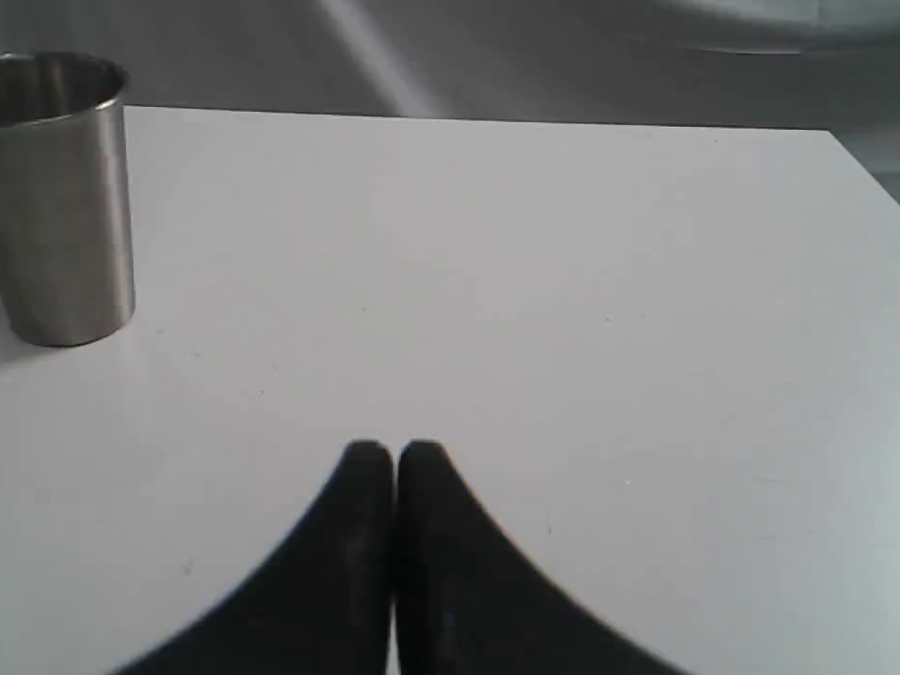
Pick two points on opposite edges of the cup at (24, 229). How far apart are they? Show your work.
Actual span: about 14.0 cm
Opposite edges: (19, 54), (28, 341)
Span in the image = sqrt((28 - 19)^2 + (341 - 54)^2) = 287 px
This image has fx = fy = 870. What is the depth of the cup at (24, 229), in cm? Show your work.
Distance from the camera = focal length * actual span / span in the image = 870 * 14.0 / 287 = 42.4 cm
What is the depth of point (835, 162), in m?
0.657
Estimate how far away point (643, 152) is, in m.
0.665
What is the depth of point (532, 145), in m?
0.672
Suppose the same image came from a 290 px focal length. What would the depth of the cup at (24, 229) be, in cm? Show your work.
Distance from the camera = focal length * actual span / span in the image = 290 * 14.0 / 287 = 14.1 cm
